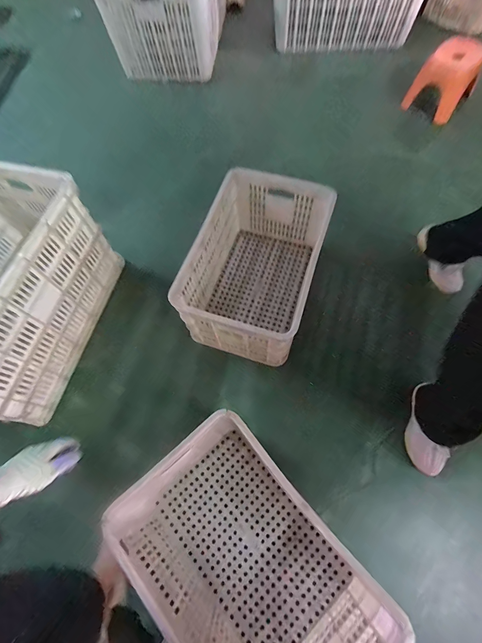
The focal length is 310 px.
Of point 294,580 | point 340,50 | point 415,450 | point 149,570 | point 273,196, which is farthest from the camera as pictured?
point 340,50

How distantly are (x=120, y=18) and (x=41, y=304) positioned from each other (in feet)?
5.542

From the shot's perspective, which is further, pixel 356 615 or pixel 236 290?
pixel 236 290

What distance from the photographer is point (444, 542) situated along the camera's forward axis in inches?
33.54

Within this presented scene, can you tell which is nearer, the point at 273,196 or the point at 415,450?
the point at 415,450

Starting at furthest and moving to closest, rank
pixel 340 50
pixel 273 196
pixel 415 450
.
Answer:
pixel 340 50
pixel 273 196
pixel 415 450

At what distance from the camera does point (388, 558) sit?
2.887 feet

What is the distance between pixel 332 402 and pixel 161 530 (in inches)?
25.55

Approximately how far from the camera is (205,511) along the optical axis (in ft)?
2.921

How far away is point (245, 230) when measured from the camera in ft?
4.133

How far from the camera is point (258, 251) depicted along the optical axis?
124.4cm

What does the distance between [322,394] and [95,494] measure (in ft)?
2.681

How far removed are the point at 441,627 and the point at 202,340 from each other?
1089mm

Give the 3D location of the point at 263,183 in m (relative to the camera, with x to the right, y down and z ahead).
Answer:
(0.078, -0.473, 1.044)

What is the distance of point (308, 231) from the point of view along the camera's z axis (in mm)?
1187

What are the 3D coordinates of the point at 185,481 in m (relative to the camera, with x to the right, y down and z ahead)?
(-0.169, 0.482, 0.920)

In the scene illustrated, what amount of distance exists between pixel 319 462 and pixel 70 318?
965 mm

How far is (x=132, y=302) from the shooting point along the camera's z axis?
1.199m

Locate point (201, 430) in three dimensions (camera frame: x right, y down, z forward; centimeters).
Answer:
(-9.0, 25.1, 70.0)

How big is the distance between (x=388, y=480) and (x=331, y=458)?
0.170m

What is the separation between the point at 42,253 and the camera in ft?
2.828

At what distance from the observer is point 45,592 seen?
55.3cm

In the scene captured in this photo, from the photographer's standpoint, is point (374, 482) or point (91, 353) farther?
point (91, 353)
